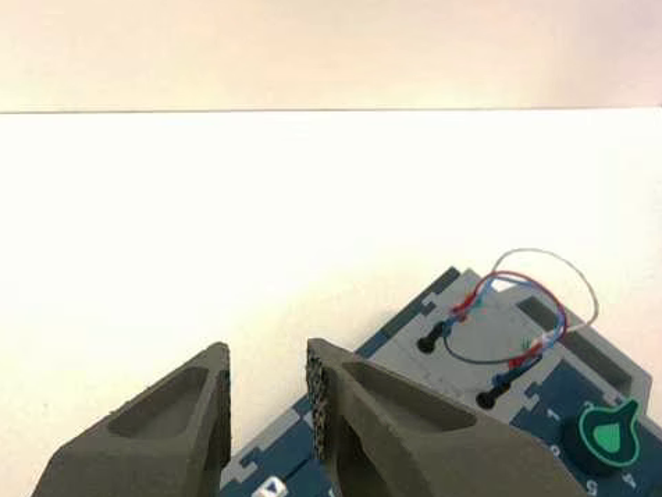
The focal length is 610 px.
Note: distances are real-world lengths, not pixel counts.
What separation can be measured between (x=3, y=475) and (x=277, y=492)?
0.680 ft

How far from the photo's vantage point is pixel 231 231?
1.962 feet

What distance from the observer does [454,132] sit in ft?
2.608

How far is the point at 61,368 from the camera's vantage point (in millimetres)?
460

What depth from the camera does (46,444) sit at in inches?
16.61

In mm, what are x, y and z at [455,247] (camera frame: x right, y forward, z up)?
(128, 672, 1)

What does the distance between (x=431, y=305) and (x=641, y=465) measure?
0.181m

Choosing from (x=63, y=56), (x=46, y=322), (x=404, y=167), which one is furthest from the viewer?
(x=404, y=167)

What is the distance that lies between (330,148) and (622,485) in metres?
0.436

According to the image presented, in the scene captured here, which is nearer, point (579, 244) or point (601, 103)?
point (579, 244)

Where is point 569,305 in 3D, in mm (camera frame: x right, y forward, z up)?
(241, 668, -60)

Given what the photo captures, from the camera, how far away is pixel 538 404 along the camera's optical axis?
473mm

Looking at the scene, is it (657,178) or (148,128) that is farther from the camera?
(657,178)

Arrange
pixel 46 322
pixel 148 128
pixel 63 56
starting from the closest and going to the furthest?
pixel 46 322, pixel 63 56, pixel 148 128

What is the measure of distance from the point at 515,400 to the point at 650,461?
10.1 centimetres

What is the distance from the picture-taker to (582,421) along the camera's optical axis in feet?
1.469

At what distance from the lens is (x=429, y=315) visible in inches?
19.35

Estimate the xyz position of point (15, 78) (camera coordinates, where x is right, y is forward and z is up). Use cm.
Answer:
(-32.3, 57.9, 17.6)

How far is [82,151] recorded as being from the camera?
606 millimetres

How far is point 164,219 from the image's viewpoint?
0.582 meters

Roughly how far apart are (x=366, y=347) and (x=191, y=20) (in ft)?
1.226

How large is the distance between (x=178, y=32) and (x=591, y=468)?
0.525m

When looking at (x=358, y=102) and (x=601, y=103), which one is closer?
(x=358, y=102)
